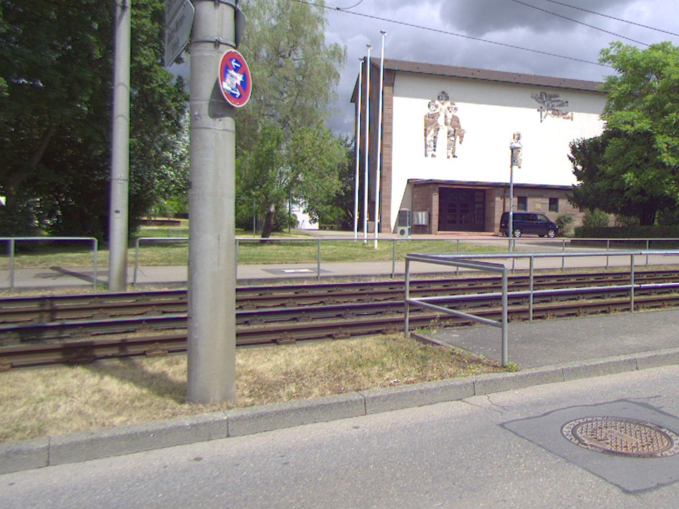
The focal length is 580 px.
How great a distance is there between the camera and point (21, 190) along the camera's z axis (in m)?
20.9

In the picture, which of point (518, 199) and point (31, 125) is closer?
point (31, 125)

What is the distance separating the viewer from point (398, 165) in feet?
173

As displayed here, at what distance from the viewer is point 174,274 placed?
13.7 m

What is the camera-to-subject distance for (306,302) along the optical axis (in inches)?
431

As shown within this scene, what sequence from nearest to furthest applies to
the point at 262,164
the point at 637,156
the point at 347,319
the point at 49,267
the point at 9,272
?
the point at 347,319
the point at 9,272
the point at 49,267
the point at 262,164
the point at 637,156

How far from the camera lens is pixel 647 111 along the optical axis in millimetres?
25329

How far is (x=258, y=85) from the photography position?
3011 cm

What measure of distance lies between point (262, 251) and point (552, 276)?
8.96m

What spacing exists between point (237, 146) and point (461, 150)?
3506 centimetres

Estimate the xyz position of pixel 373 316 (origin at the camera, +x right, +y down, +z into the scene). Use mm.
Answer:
(499, 845, 8366)

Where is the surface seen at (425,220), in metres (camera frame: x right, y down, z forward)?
(6.98, -2.62, 46.64)

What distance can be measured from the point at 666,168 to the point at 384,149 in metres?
30.4

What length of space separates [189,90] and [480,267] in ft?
70.4

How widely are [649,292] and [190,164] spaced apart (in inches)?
651

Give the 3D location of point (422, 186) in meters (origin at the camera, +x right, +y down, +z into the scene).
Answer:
(6.74, -5.26, 46.55)

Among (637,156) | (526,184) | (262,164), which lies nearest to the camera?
(262,164)

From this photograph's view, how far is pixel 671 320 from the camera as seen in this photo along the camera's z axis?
7.27m

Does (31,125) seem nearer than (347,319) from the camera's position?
No

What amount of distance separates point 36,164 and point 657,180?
78.0 feet

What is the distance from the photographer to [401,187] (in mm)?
52702

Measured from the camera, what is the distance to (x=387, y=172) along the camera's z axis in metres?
52.4
